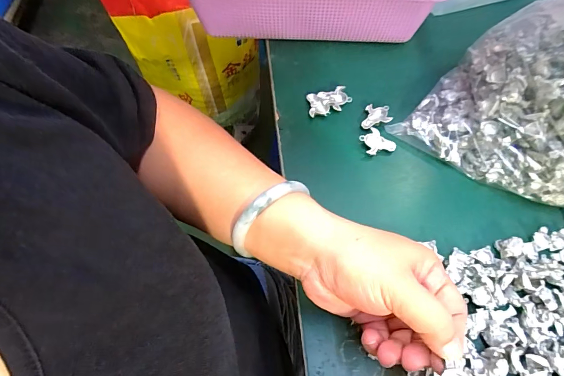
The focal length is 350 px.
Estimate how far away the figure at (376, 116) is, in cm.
36.4
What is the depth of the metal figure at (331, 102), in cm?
37.0
